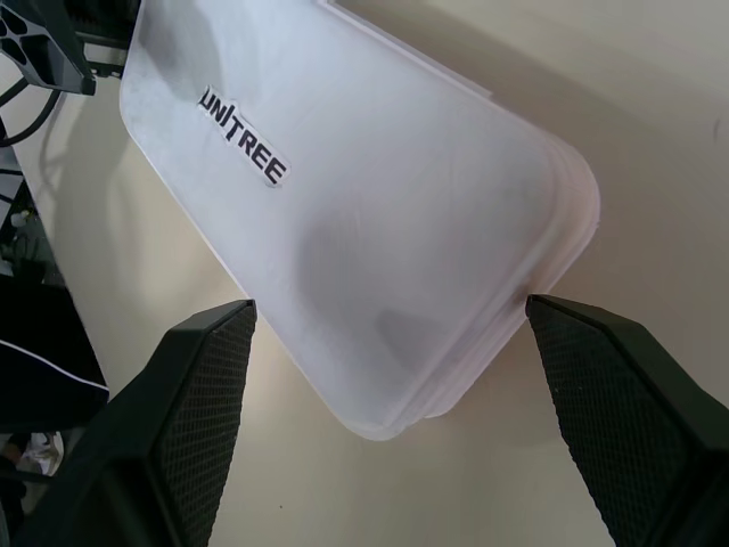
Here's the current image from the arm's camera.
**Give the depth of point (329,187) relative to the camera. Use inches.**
5

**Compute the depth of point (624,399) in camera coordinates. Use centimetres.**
7

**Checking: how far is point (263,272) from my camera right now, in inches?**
5

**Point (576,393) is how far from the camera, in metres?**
0.08

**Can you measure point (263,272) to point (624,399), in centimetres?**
10

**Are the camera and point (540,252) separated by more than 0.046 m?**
yes

